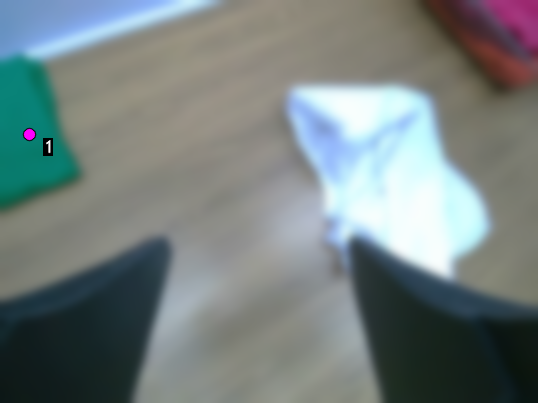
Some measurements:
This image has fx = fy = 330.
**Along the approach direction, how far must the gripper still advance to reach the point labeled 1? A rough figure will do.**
251 millimeters

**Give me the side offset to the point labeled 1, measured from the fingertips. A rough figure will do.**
Left: 302 millimeters

